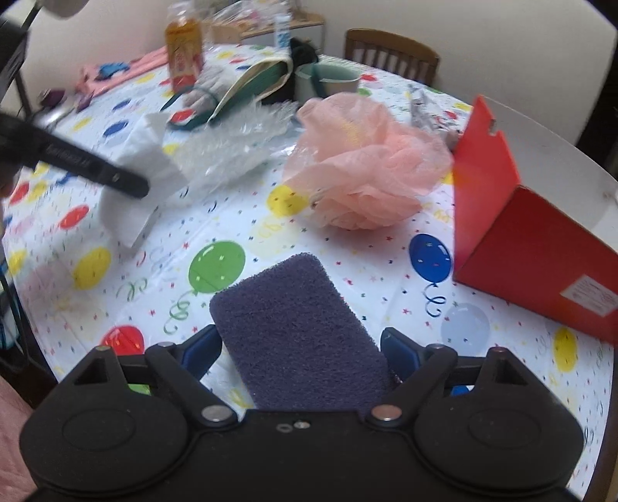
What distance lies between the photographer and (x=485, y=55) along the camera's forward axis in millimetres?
750

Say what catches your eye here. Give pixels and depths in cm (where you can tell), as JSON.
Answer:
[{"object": "purple sponge", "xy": [297, 332], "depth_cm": 13.0}, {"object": "pink mesh loofah", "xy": [363, 162]}, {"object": "red box", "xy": [533, 251], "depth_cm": 15.7}]

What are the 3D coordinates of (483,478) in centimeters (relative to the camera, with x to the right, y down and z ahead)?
(3.1, 3.7, 3.1)

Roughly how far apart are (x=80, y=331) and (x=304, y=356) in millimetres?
186

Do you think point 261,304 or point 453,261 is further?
point 453,261

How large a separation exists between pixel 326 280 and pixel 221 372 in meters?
0.09

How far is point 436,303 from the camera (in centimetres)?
20.7

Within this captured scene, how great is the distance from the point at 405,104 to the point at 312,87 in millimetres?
234

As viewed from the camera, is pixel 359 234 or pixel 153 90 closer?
pixel 359 234

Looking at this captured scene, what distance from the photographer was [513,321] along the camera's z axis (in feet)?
0.65

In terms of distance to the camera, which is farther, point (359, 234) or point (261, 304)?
point (359, 234)

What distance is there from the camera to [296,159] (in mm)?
224

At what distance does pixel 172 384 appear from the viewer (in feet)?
0.21

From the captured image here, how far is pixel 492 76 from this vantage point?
2.613 ft

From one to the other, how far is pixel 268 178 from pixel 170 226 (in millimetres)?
107

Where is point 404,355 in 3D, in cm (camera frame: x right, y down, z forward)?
(4.2, 3.8, 11.0)

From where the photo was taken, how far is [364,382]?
0.12m

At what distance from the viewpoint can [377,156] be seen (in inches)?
6.68
